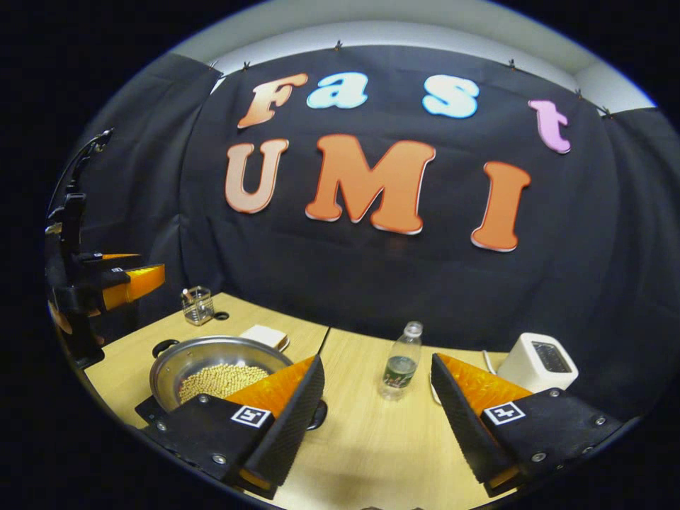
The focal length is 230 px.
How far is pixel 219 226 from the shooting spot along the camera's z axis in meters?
0.719

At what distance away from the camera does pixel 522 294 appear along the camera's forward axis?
0.488 m

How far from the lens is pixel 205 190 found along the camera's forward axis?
0.684m

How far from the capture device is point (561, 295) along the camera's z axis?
1.442 feet

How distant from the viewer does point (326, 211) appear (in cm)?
60.7

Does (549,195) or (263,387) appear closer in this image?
(263,387)

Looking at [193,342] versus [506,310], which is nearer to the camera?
[193,342]

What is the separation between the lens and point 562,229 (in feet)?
1.278

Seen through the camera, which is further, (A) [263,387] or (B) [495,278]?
(B) [495,278]

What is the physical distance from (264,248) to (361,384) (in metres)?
0.529

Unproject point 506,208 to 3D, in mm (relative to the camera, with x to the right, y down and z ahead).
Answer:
(408, -138, 446)

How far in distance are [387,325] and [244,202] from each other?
0.624 m

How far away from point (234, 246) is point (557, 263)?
103.0cm

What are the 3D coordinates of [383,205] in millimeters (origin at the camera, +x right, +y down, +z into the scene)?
(106, -140, 549)

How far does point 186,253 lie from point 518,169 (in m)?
1.189

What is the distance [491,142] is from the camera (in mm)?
406

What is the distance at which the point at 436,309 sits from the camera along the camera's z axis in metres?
0.584

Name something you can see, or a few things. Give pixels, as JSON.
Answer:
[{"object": "induction cooktop", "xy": [147, 409]}, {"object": "wire holder", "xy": [196, 304]}]
